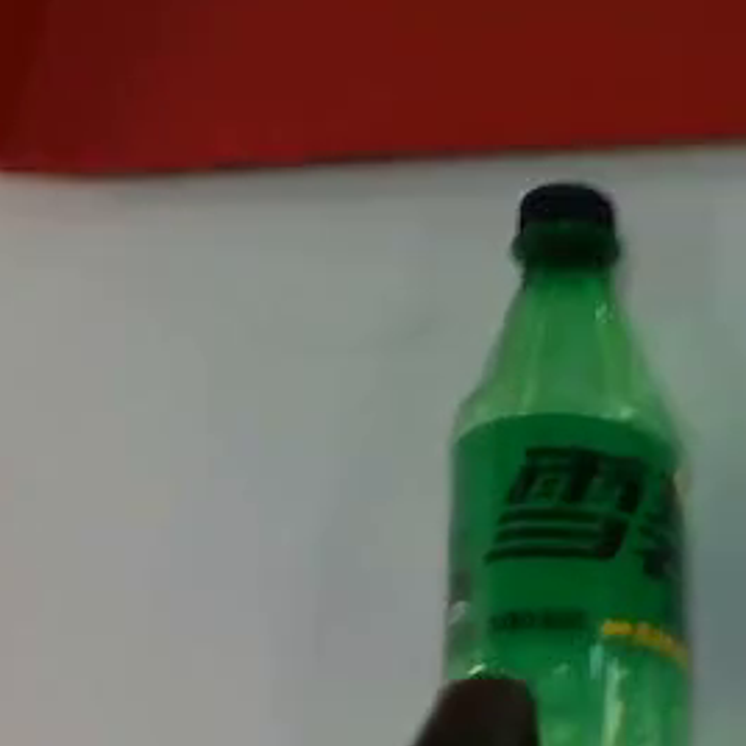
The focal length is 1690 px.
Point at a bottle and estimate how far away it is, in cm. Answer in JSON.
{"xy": [569, 457], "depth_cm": 41.3}
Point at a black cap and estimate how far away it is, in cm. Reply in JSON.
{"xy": [563, 221], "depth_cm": 47.0}
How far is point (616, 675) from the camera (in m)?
0.391
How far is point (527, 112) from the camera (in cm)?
54.3
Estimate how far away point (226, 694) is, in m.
0.457
